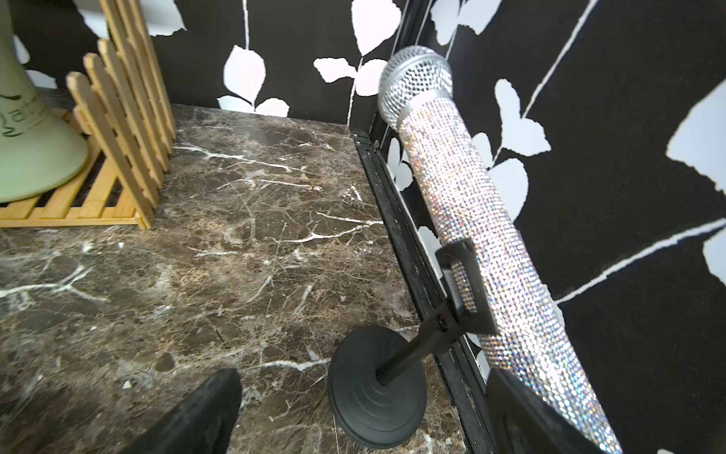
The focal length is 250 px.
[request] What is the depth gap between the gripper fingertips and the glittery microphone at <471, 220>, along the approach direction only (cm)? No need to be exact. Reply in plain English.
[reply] Along the gripper's pointing direction, the glittery microphone at <471, 220> lies ahead of the fingertips by 6 centimetres.
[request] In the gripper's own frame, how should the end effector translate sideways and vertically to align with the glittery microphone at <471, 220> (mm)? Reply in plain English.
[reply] To line the gripper up with the glittery microphone at <471, 220> in its own frame, it should move 58 millimetres to the right and 33 millimetres up.
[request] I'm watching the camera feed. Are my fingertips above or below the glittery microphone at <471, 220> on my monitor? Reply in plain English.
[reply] The fingertips appear below the glittery microphone at <471, 220> in the image.
